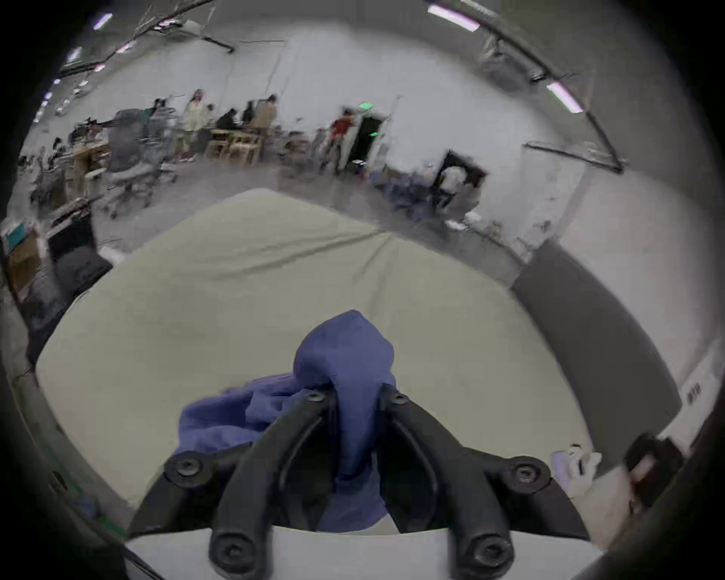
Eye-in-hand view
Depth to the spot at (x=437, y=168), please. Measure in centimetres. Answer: 577.7 centimetres
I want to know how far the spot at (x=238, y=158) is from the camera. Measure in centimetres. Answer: 369.4 centimetres
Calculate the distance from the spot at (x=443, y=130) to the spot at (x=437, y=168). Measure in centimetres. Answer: 129.7 centimetres
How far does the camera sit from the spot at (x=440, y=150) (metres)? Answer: 5.419 metres
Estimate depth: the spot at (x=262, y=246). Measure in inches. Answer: 27.4 inches
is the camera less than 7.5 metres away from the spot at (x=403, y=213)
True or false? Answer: true
